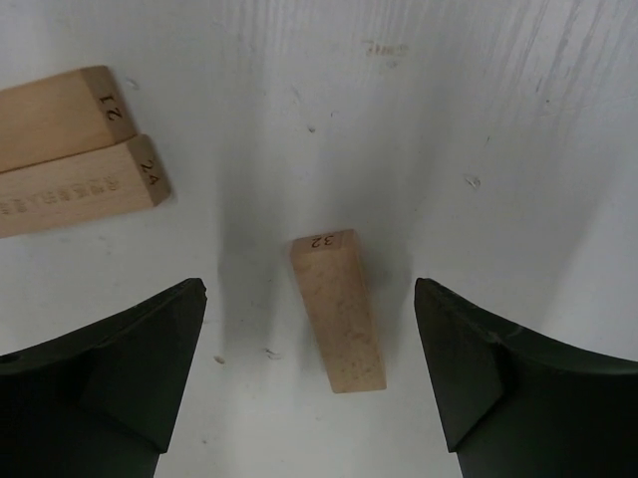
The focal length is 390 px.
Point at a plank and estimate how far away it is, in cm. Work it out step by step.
Location: (70, 114)
Edges: (49, 78), (68, 154)
Size in pixels = sqrt((68 - 49)^2 + (154 - 78)^2) = 78 px
Physical size ≈ 2.4 cm
Distance = focal length * physical size / size in pixels = 390 * 2.4 / 78 = 12.0 cm
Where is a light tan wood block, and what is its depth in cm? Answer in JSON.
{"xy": [326, 263], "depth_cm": 14.3}
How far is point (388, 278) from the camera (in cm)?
16.1
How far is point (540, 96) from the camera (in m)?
0.122
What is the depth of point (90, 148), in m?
0.131
